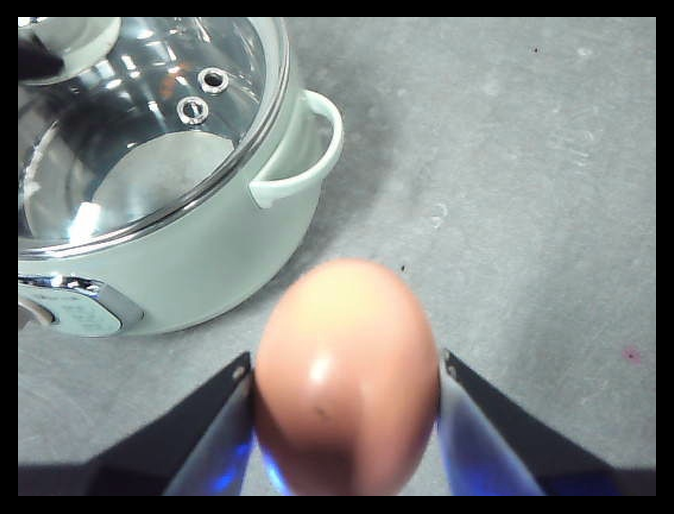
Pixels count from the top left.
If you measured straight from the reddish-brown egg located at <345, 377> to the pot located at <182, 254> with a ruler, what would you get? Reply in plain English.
As the crow flies, the reddish-brown egg located at <345, 377> to the pot located at <182, 254> is 20.9 cm.
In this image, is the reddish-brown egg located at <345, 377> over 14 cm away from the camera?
No.
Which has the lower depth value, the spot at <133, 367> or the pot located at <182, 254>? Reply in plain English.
Depth-wise, of the spot at <133, 367> and the pot located at <182, 254>, the nearer is the pot located at <182, 254>.
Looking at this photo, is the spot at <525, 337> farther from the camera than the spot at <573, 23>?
No.
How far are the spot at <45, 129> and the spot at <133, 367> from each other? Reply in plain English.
The straight-line distance between the spot at <45, 129> and the spot at <133, 367> is 18.9 cm.
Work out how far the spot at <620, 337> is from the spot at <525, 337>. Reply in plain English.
A string stretched from the spot at <620, 337> to the spot at <525, 337> would measure 6.0 cm.
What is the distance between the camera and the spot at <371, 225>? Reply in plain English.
In this image, the depth of the spot at <371, 225> is roughly 41.2 cm.
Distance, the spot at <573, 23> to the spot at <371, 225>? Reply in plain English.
The estimated distance from the spot at <371, 225> to the spot at <573, 23> is 27.0 cm.
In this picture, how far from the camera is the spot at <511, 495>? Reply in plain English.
The camera is separated from the spot at <511, 495> by 8.5 cm.
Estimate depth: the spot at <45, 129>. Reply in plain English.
The distance between the lens and the spot at <45, 129> is 40.6 cm.
